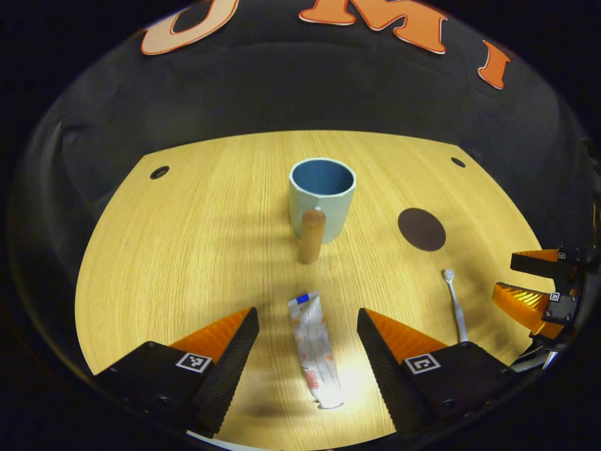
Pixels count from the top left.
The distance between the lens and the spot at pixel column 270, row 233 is 28 cm.
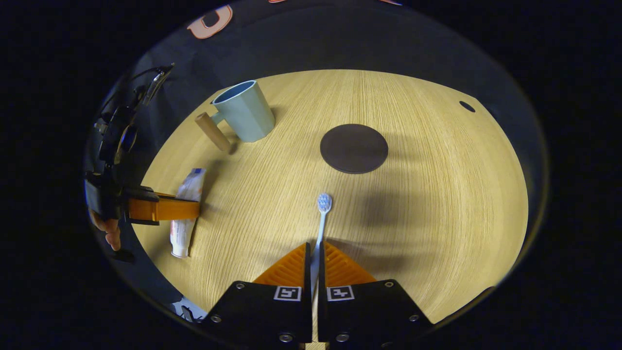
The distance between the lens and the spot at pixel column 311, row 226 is 16 cm.
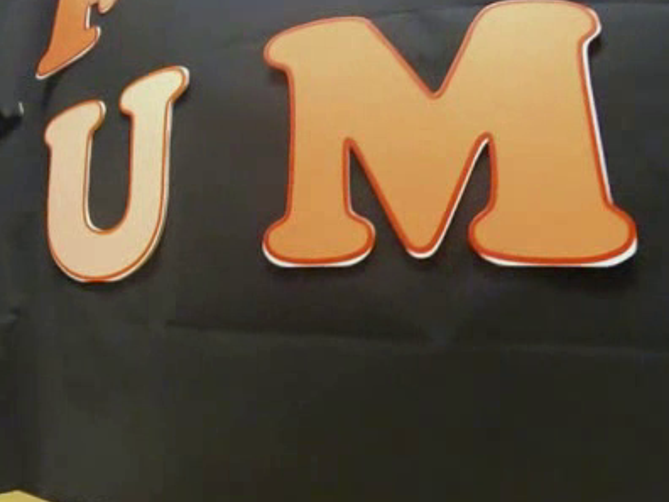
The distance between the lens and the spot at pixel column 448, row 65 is 51 cm.
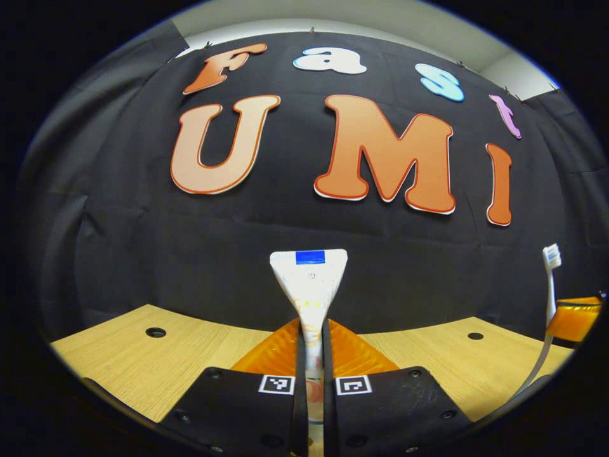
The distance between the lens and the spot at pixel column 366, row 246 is 45 cm.
